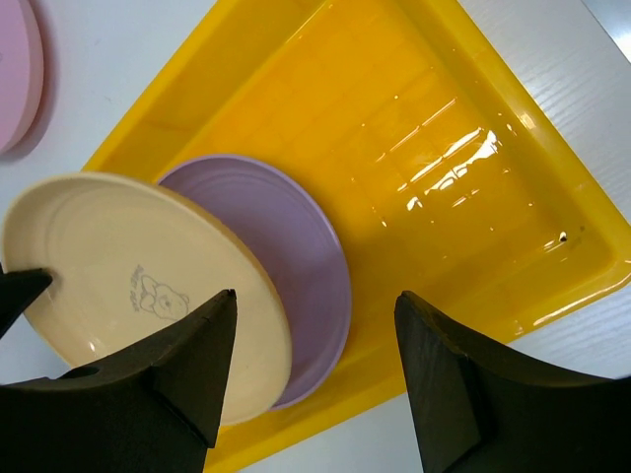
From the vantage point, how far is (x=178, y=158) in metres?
0.317

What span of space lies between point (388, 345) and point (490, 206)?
117mm

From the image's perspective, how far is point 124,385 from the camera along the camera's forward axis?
0.064 m

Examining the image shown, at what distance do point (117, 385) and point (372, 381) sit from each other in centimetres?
19.0

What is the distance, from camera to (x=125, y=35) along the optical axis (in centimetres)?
32.1

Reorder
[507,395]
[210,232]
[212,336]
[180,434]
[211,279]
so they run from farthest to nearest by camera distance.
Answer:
1. [211,279]
2. [210,232]
3. [212,336]
4. [180,434]
5. [507,395]

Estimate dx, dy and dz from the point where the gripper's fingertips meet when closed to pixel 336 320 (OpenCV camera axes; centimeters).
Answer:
(1.2, 3.1, 10.8)

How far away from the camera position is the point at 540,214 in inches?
8.98

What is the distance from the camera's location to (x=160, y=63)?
12.28 inches

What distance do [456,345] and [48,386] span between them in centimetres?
8.0

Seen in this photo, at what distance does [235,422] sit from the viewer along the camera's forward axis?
0.260 meters

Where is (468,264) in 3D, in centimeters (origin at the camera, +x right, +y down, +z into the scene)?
(9.4, 1.5, 24.8)

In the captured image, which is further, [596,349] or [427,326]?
[596,349]

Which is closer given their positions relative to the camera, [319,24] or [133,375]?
[133,375]

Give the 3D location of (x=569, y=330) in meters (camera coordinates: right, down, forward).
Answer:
(0.150, 0.054, 0.234)

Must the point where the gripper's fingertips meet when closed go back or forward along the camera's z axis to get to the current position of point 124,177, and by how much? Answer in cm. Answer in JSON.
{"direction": "forward", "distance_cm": 4.0}

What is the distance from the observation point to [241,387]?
250mm

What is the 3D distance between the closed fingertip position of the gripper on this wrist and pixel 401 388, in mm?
104

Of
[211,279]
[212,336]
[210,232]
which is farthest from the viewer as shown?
[211,279]

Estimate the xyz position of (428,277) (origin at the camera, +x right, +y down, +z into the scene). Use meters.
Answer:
(0.071, 0.024, 0.259)

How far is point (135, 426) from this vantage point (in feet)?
0.220

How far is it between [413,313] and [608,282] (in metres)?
0.117

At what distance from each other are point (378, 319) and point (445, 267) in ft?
0.200

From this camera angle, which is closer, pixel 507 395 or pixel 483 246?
pixel 507 395

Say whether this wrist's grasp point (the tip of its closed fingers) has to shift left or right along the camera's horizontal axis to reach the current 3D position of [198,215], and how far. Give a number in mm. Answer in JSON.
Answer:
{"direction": "left", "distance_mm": 58}

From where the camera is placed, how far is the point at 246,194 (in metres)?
0.276

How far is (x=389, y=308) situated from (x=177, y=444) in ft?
0.664
